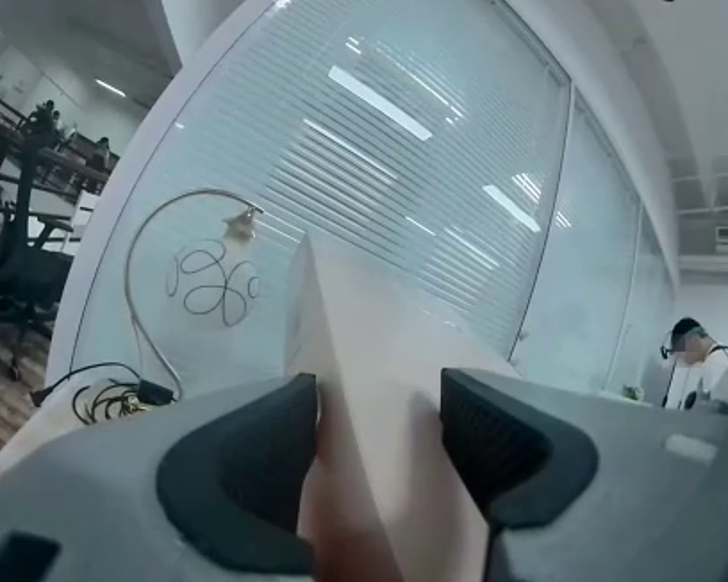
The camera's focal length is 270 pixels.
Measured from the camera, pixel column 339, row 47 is 0.496 meters away.
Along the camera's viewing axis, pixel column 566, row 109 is 0.857 meters out.
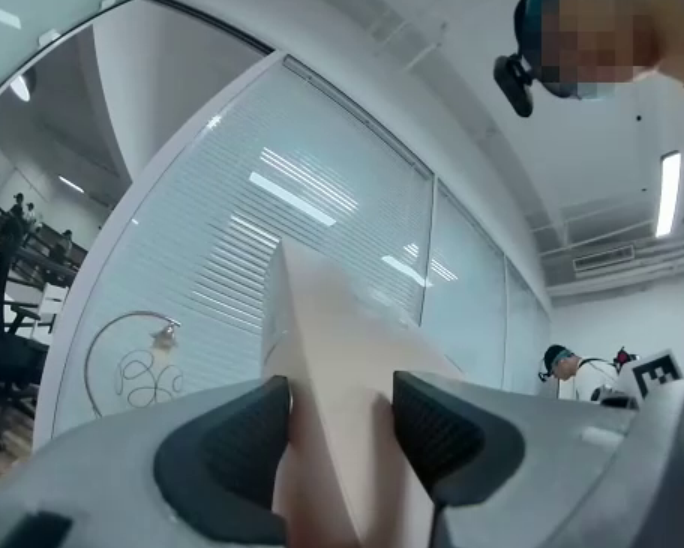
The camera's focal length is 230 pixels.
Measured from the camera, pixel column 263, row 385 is 0.081 meters away.
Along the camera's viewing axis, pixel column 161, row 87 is 0.631 meters out.
